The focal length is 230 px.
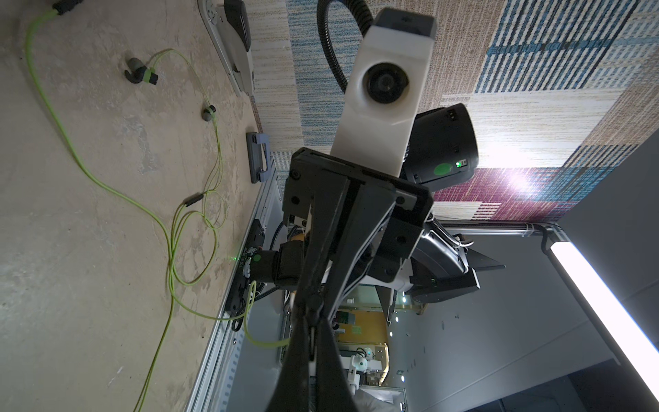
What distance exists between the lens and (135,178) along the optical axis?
226 millimetres

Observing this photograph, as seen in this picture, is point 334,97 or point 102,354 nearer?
point 102,354

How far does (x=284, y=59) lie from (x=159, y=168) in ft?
1.155

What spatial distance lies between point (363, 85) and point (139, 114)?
23.2cm

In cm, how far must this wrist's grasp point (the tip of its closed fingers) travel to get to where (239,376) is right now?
46.4

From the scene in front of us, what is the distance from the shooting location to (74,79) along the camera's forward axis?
0.571 ft

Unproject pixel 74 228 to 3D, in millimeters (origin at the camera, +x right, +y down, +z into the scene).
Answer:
(-185, 21, 174)

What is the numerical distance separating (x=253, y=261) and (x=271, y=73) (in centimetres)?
38.5

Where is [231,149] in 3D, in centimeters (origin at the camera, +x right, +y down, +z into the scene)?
(-16.1, -8.7, 42.3)

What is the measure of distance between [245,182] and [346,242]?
0.404 m

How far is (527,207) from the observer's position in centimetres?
77.1

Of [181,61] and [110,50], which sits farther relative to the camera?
[181,61]

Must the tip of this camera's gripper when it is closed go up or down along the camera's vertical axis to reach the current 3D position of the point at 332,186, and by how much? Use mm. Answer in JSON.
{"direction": "up", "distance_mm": 58}

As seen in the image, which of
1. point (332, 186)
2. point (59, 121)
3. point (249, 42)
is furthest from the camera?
point (249, 42)

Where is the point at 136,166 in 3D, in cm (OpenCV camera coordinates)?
(-18.0, -3.1, 22.7)

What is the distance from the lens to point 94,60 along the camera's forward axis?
189 millimetres

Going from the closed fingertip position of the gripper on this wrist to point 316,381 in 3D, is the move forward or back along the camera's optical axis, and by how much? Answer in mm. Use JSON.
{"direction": "back", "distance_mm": 23}

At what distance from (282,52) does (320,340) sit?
522 mm

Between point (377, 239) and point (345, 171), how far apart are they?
44mm

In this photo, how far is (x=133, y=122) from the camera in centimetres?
22.4

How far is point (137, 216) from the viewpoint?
0.228 meters

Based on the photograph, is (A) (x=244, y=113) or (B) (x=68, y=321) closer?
(B) (x=68, y=321)

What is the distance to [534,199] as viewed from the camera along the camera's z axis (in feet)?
2.424

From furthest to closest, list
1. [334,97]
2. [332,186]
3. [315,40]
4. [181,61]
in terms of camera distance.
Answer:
[334,97] → [315,40] → [181,61] → [332,186]

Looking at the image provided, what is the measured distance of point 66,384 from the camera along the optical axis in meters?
0.170

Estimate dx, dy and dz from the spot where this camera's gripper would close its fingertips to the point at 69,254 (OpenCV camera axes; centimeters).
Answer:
(-18.6, -1.2, 7.6)

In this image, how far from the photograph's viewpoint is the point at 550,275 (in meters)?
0.779
